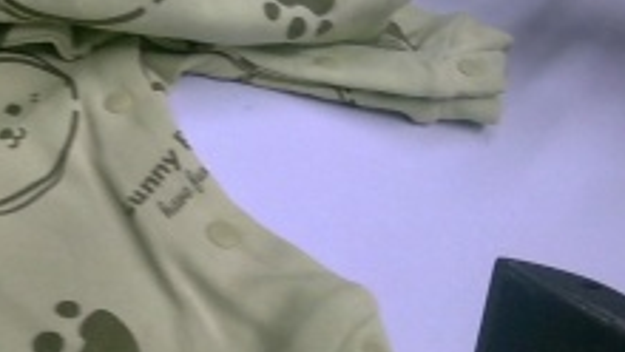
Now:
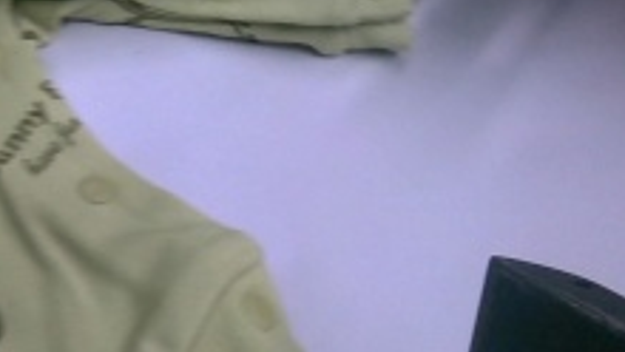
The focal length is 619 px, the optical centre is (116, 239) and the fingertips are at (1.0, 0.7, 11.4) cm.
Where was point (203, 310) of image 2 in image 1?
out of view
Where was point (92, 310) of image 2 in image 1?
[222, 344]
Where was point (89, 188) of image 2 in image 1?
[215, 232]
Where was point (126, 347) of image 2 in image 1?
out of view
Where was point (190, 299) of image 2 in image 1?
[317, 343]
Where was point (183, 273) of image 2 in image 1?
[309, 319]
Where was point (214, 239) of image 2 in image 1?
[336, 290]
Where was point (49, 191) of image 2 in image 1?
[182, 232]
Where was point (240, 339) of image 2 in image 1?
out of view
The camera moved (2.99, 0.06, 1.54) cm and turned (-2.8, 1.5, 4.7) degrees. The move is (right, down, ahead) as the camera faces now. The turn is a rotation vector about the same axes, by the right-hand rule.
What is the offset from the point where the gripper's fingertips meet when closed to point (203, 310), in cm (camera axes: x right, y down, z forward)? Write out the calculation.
In image 1: out of view, so can't triangulate
Depth by eye ~ 13.2 cm
Right of the camera = (x - centre x) * depth / focal length = (203 - 116) * 13.2 / 619 = 1.9 cm
Down from the camera = (y - centre y) * depth / focal length = (310 - 239) * 13.2 / 619 = 1.5 cm
Offset = (right, down, depth) - fingertips = (1.9, 1.5, 13.2) - (1.0, 0.7, 11.4) = (0.9, 0.8, 1.8) cm
Between the fingers? no
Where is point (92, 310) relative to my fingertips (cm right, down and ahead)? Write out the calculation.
In image 1: (222, 344)
Lens distortion: small
Corrected for the turn = (222, 344) rotated by (2.8, -1.5, -4.7) degrees = (212, 305)
Shift in x = 212 - 92 = 120 px
Pixels from centre = 212 - 116 = 96 px
Depth = (focal length * move right - pixels from centre * move ahead) / shift = (619 * 2.99 - 96 * 1.54) / 120 = (1850.81 - 147.84) / 120 = 1702.97 / 120 = 14.2 cm
Right of the camera = (x - centre x) * depth / focal length = (92 - 116) * 14.2 / 619 = -0.6 cm
Down from the camera = (y - centre y) * depth / focal length = (310 - 239) * 14.2 / 619 = 1.6 cm
Offset = (right, down, depth) - fingertips = (-0.6, 1.6, 14.2) - (1.0, 0.7, 11.4) = (-1.6, 0.9, 2.8) cm
Between the fingers? no
